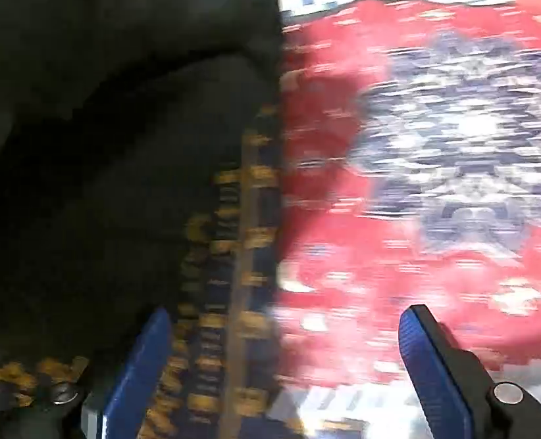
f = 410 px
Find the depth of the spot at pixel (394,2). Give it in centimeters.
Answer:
It's 20.7 cm away.
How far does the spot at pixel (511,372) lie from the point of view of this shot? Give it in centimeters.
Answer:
Close to 12.4 cm.
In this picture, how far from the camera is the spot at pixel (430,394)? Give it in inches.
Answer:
Around 3.3 in.
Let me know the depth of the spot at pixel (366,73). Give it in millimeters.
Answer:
Depth: 194 mm.
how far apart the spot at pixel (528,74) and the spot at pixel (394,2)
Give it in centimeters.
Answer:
Around 9.4 cm, point to point.
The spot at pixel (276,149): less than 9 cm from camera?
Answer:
nope
